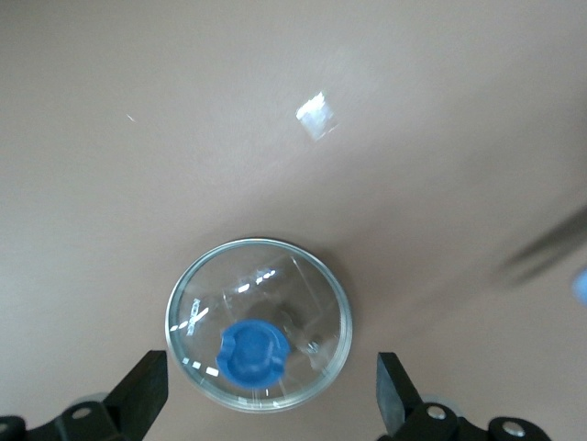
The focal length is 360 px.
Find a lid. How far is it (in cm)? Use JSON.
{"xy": [259, 335], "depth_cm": 27.5}
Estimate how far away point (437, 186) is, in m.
0.31
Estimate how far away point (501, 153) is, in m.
0.30
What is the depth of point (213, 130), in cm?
30.4
